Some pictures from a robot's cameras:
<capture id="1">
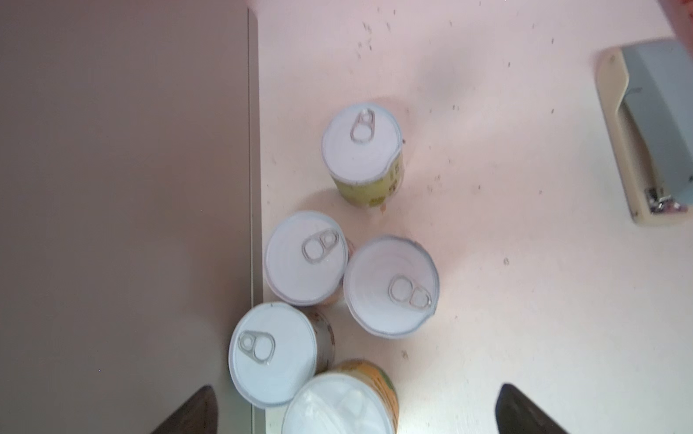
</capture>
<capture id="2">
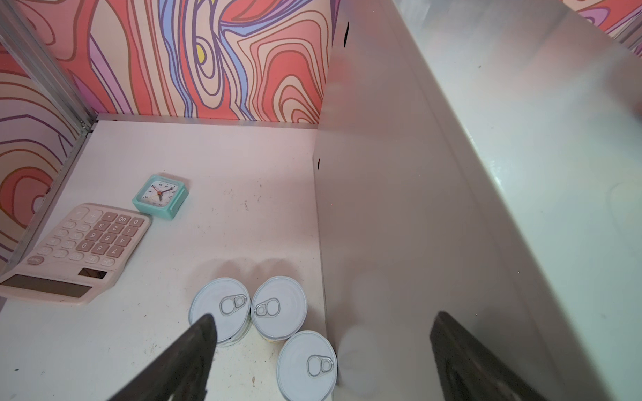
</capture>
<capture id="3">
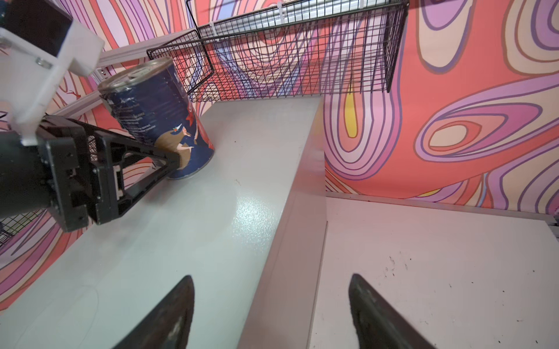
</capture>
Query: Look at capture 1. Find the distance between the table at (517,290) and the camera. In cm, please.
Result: 26.2cm or so.
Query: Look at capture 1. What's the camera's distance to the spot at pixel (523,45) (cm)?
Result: About 33.1cm.
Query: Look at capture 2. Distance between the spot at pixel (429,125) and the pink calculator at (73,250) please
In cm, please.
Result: The distance is about 48.9cm.
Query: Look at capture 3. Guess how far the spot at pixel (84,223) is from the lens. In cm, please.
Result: Close to 15.0cm.
